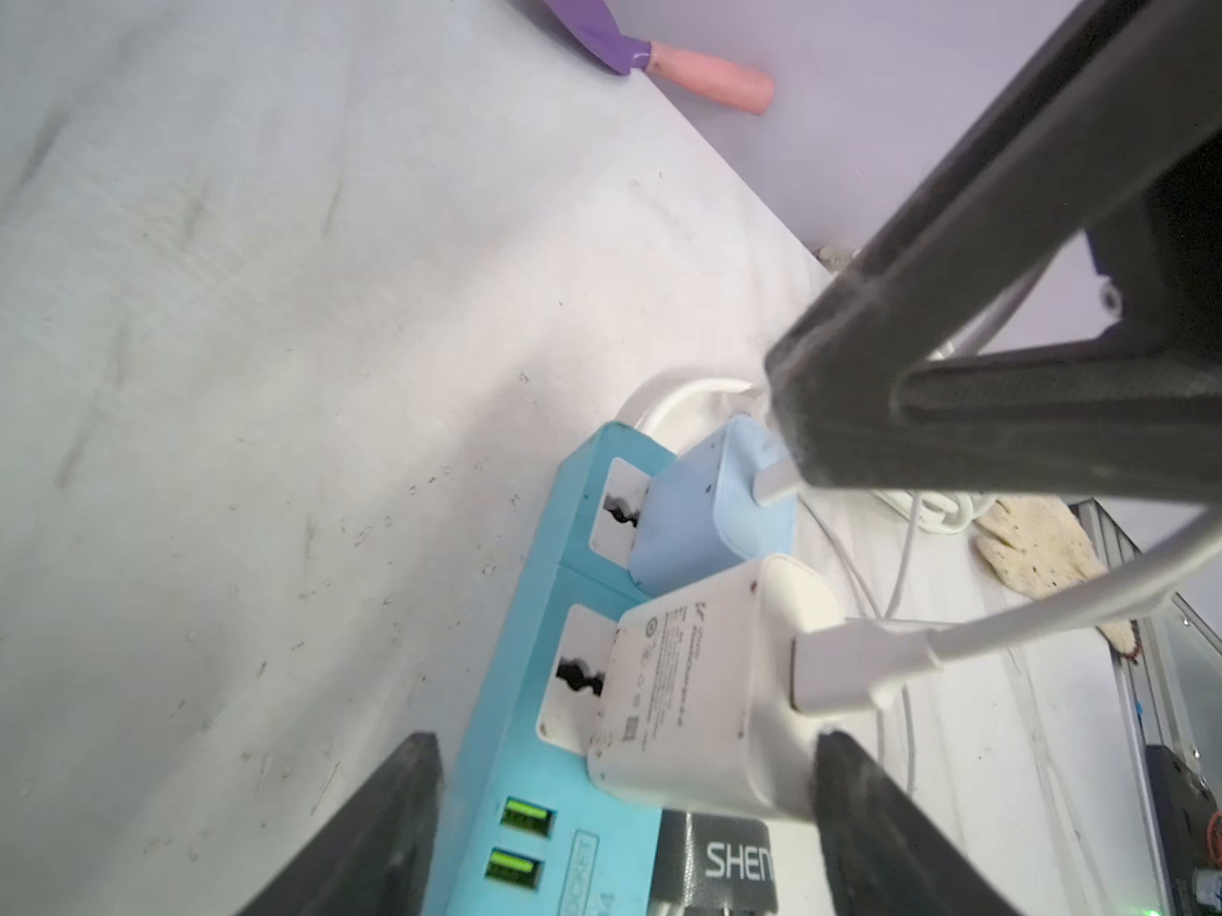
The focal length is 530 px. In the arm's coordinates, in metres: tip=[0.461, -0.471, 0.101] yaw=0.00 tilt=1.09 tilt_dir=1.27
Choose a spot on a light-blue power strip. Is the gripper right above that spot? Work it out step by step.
Light-blue power strip: pixel (553, 877)
Where the gripper would land: (543, 773)
Error right in the image ≈ 0.005 m
Error up in the image ≈ -0.020 m
Image right, in the arm's axes = (cos(yaw), sin(yaw)) = (cos(0.00), sin(0.00)) = (1.000, 0.000)
Image up, in the arm's axes = (-sin(yaw), cos(yaw)) = (0.000, 1.000)
Move = error right × image right + error up × image up = 0.005 × (1.000, 0.000) + (-0.020) × (0.000, 1.000) = (0.005, -0.020) m
Goal = tip + move = (0.461, -0.471) + (0.005, -0.020) = (0.466, -0.491) m
Length of the move = √(0.005² + (-0.020)²) = 0.021 m
Lined up (within 0.02 m)? 0.021 ≥ 0.02, so no
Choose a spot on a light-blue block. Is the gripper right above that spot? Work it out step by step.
Light-blue block: pixel (705, 524)
Where the gripper would land: (543, 773)
Error right in the image ≈ 0.033 m
Error up in the image ≈ 0.059 m
Image right, in the arm's axes = (cos(yaw), sin(yaw)) = (cos(0.00), sin(0.00)) = (1.000, 0.000)
Image up, in the arm's axes = (-sin(yaw), cos(yaw)) = (0.000, 1.000)
Move = error right × image right + error up × image up = 0.033 × (1.000, 0.000) + 0.059 × (0.000, 1.000) = (0.033, 0.059) m
Goal = tip + move = (0.461, -0.471) + (0.033, 0.059) = (0.494, -0.412) m
Length of the move = √(0.033² + 0.059²) = 0.068 m
Lined up (within 0.02 m)? 0.068 ≥ 0.02, so no
